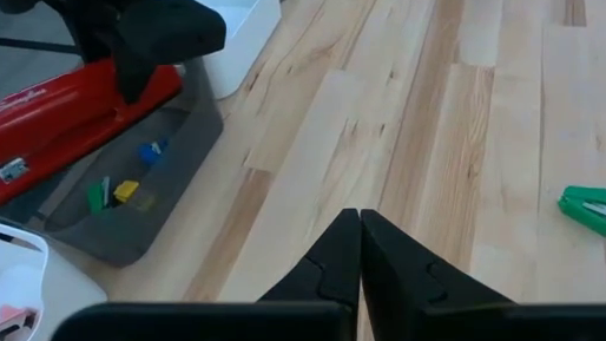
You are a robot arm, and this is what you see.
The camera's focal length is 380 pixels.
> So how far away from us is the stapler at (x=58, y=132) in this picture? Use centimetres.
29.1 cm
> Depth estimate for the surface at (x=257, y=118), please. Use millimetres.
405 mm
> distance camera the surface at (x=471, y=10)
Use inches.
17.4 in
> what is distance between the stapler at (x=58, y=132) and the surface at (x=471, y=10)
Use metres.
0.444 m
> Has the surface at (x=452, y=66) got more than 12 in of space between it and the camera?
Yes
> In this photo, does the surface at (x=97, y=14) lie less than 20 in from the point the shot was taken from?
Yes
